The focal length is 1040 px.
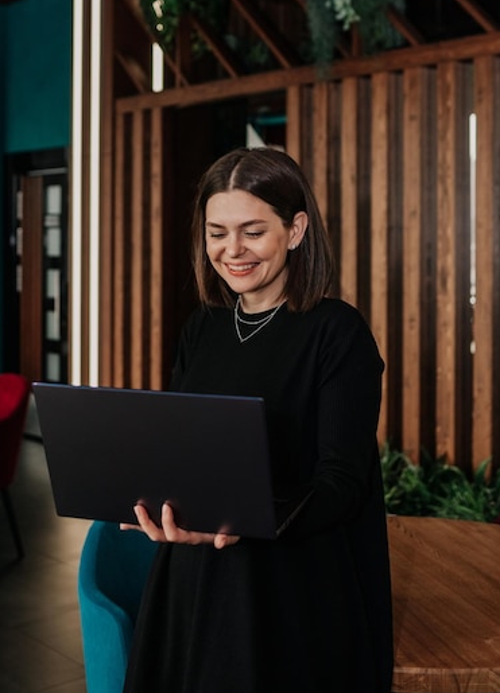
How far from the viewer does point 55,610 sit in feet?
14.8

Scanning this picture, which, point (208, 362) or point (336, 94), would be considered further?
point (336, 94)

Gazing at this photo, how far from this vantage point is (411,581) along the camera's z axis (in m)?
2.17

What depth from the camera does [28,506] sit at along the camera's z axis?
6.62 m

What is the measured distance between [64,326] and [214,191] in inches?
301

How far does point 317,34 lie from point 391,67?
1.50 ft

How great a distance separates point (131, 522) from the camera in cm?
167

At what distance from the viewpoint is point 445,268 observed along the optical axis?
5.35m

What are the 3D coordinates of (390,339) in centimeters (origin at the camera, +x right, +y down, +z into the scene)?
(77, -4, 567)

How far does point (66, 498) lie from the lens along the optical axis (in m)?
1.70

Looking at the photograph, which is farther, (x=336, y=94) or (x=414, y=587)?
(x=336, y=94)

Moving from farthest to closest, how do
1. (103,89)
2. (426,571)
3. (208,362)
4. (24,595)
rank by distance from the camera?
(103,89) → (24,595) → (426,571) → (208,362)

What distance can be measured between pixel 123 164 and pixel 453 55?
9.15ft

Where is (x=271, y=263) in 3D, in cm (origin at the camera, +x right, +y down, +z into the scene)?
(4, -15, 181)

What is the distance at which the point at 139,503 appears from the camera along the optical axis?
63.9 inches

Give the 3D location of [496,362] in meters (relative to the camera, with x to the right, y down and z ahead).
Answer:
(1.24, 0.08, 5.23)

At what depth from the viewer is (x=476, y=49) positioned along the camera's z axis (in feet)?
17.0

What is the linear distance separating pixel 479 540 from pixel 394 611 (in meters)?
0.57

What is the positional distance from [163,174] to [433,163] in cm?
227

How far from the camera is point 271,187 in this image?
70.6 inches

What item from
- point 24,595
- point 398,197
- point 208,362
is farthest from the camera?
point 398,197

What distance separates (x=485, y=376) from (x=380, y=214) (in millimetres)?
1068

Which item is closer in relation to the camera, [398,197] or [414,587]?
[414,587]
